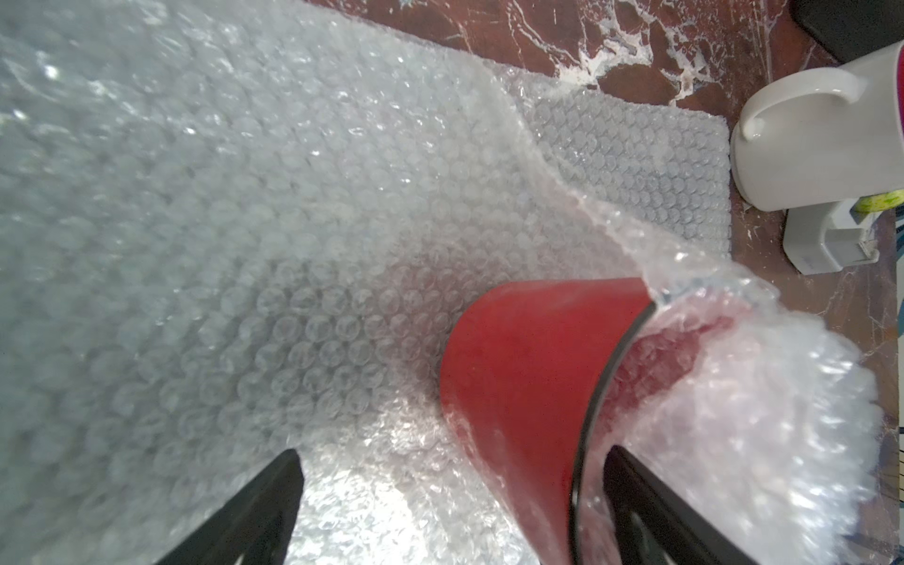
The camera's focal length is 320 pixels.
### Is the red mug near (528, 367) less than 8 centimetres from where the fingers end?
yes

